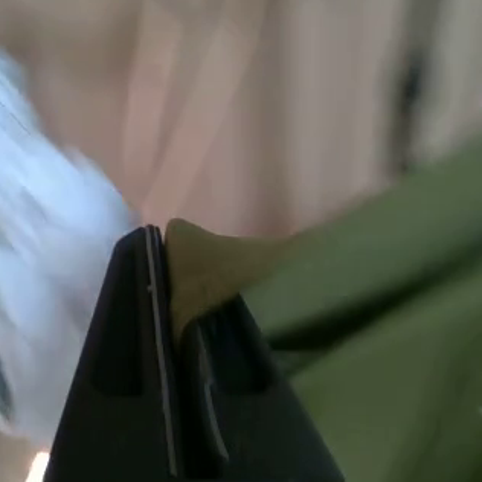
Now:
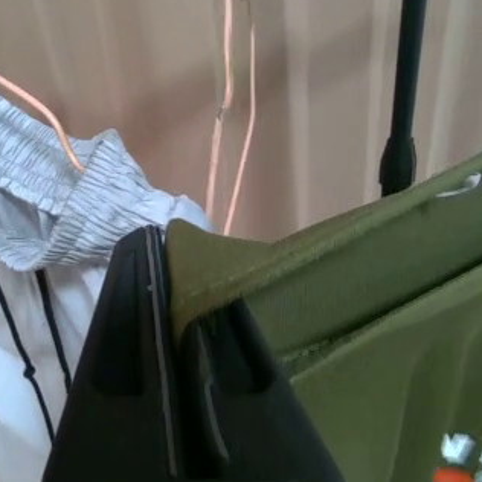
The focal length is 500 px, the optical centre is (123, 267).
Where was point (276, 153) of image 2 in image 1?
[274, 70]
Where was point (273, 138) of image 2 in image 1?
[271, 53]
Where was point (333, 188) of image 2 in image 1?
[336, 110]
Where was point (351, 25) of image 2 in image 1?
out of view
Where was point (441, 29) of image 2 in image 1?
out of view
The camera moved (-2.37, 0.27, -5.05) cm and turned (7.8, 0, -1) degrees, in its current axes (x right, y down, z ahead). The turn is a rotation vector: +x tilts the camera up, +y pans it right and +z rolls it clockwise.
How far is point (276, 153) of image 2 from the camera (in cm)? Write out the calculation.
Match in image 1: (274, 70)
Lens distortion: small
With the camera's turn undone = (274, 70) rotated by (-7.8, 0, 1) degrees = (270, 148)
Disparity in x = 270 - 276 = -6 px, too small to triangulate
Estimated depth ≈ 79.3 cm
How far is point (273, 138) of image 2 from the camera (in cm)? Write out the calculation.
Match in image 1: (271, 53)
Lens distortion: small
With the camera's turn undone = (271, 53) rotated by (-7.8, 0, 1) degrees = (267, 132)
Disparity in x = 267 - 273 = -6 px, too small to triangulate
Estimated depth ≈ 77.8 cm
